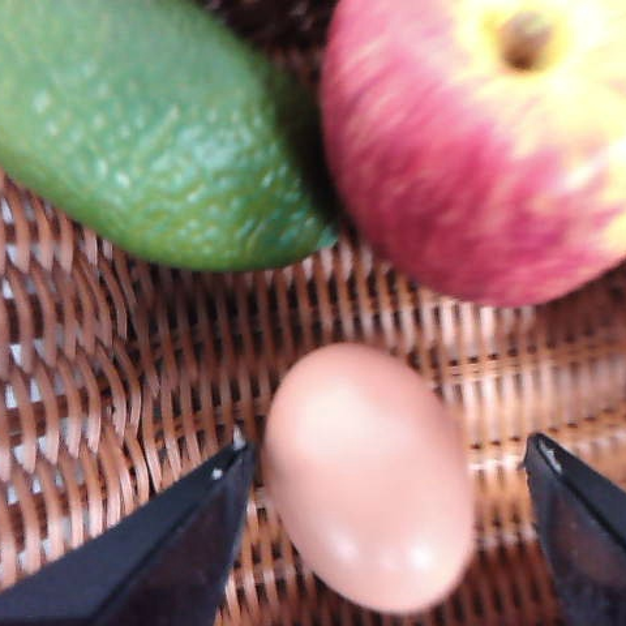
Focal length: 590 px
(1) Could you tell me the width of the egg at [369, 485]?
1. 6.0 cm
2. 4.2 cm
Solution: 2. 4.2 cm
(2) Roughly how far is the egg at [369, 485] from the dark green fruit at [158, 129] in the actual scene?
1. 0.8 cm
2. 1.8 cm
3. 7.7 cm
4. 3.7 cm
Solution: 3. 7.7 cm
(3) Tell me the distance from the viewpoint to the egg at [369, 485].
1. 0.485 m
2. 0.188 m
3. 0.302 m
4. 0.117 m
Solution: 4. 0.117 m
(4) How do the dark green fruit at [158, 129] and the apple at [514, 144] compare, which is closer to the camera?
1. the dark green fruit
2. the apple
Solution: 2. the apple
